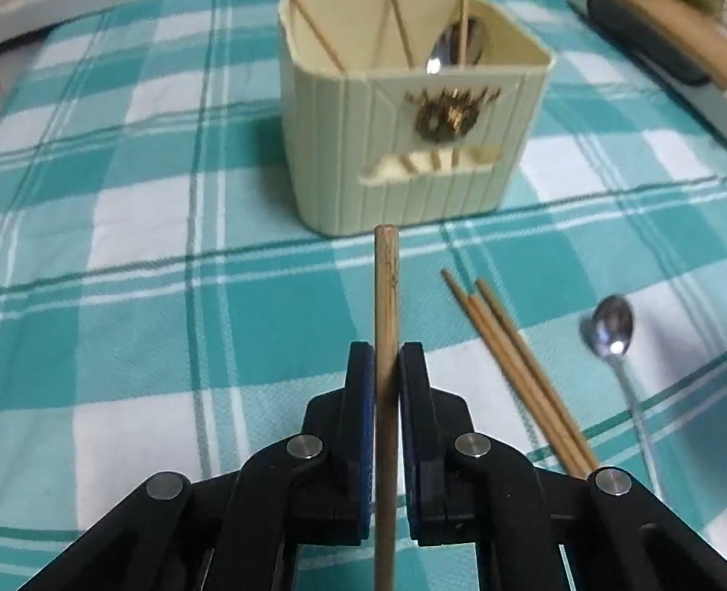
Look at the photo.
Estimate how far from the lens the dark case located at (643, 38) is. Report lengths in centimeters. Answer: That's 48 centimeters.
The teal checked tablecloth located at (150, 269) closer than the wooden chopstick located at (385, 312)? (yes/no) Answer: no
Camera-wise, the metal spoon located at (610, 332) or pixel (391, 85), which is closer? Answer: Pixel (391, 85).
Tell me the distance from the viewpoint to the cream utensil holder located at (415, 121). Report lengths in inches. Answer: The cream utensil holder located at (415, 121) sits about 9 inches away.
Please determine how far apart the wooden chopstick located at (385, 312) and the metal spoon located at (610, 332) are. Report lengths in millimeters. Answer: The distance is about 193 millimeters.
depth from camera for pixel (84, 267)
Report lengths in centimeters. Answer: Around 27 centimeters.
